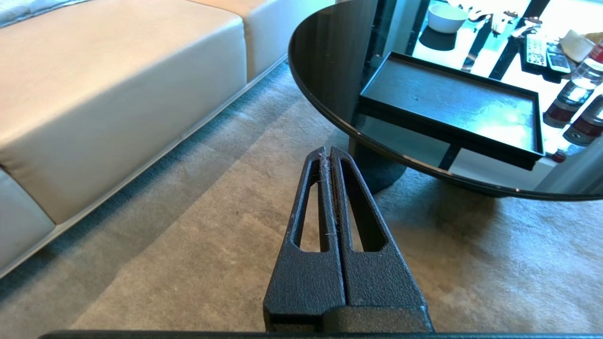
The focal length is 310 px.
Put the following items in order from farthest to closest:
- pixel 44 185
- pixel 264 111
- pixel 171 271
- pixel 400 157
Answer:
pixel 264 111, pixel 171 271, pixel 44 185, pixel 400 157

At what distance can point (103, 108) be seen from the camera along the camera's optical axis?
2.334ft

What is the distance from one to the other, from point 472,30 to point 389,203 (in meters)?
0.61

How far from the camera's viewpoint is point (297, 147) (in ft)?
3.90

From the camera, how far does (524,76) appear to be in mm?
781

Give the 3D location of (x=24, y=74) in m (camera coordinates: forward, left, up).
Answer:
(0.693, 0.628, 0.232)

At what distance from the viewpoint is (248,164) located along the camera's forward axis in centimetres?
112.3

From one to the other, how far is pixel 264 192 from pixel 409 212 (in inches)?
19.05

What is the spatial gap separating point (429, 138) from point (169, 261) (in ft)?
2.42

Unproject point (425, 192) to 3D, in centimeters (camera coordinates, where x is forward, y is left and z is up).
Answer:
(106.1, -42.7, -5.7)

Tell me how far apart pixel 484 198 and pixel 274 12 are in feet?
3.39

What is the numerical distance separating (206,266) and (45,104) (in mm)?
530

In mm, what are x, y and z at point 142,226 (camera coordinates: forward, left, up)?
(933, 483, -151)

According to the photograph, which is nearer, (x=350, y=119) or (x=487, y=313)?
(x=350, y=119)

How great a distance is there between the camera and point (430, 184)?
3.562 ft

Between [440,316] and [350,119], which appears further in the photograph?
[440,316]

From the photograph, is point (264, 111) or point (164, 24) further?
point (264, 111)

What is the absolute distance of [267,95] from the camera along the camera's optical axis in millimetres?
1406

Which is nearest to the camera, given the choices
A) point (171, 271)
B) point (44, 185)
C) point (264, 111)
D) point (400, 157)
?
point (400, 157)

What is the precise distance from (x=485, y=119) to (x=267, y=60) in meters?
0.93

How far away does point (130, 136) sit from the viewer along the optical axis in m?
0.81

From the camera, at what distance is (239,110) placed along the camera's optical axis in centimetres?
133.2

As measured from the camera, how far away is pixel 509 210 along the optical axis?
103.0 cm
